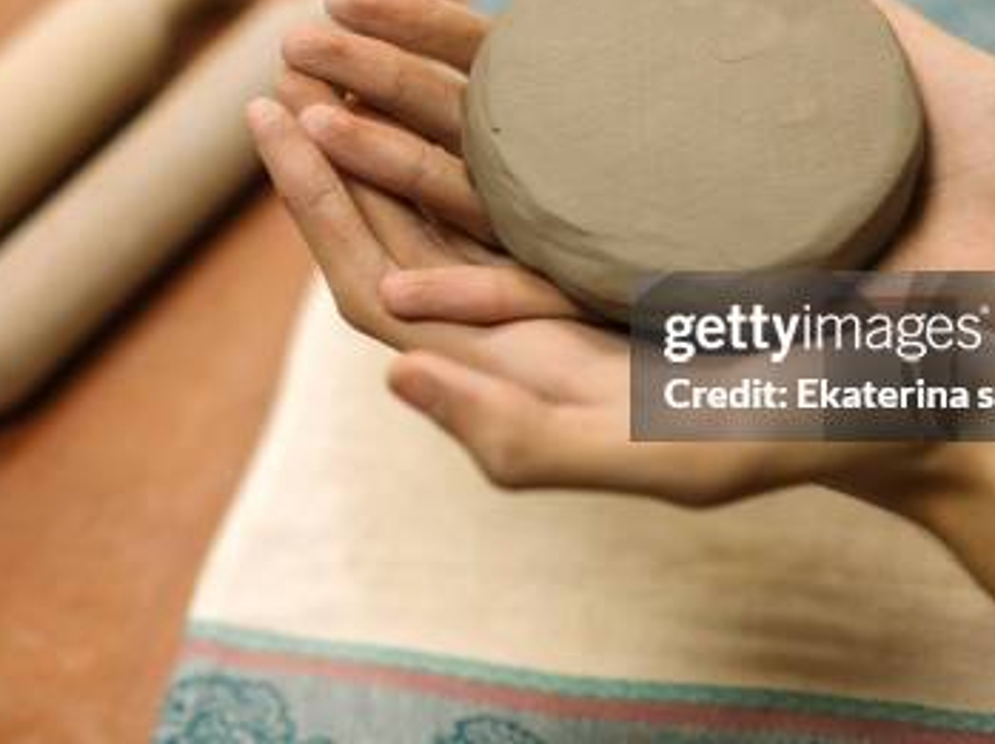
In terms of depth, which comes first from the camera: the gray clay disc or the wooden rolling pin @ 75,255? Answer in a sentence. Of the two, the gray clay disc and the wooden rolling pin @ 75,255, the one nearest the camera is the gray clay disc.
